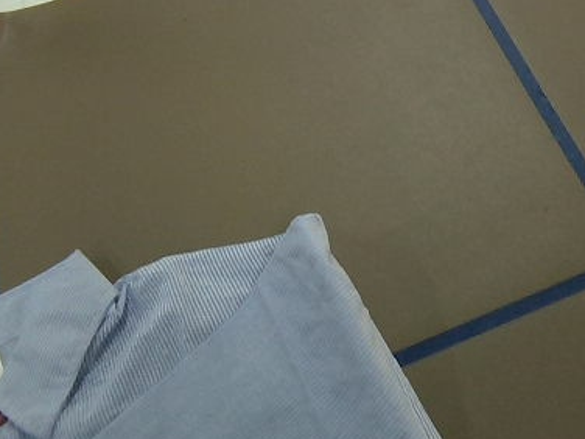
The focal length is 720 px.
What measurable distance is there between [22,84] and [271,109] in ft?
0.699

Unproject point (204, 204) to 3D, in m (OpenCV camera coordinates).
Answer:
(-0.060, -0.010, 0.502)

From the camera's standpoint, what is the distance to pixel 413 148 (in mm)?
479

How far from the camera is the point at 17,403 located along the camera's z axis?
18.38 inches

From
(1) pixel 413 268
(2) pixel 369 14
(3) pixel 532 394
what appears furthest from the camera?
(2) pixel 369 14

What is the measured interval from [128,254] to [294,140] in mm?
137

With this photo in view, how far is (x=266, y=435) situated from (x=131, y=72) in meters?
0.304

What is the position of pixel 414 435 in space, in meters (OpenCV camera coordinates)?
(0.068, 0.119, 0.396)

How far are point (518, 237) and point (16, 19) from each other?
456 millimetres

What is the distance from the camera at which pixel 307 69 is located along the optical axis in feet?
1.742

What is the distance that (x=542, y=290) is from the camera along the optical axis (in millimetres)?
416

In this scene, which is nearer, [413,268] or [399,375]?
[399,375]

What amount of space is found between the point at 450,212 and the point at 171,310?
0.189 m

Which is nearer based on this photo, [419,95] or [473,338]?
[473,338]

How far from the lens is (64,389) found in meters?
0.464

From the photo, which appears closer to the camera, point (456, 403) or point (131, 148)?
point (456, 403)

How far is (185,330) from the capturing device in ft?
1.517

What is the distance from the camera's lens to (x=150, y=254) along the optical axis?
0.497 metres

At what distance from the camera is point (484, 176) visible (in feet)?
1.500

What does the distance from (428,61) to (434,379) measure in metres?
0.228

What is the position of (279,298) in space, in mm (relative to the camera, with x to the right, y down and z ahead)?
(-8, 49, 451)

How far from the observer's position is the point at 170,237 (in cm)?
49.8

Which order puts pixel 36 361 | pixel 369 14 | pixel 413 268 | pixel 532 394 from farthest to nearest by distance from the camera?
pixel 369 14 → pixel 36 361 → pixel 413 268 → pixel 532 394
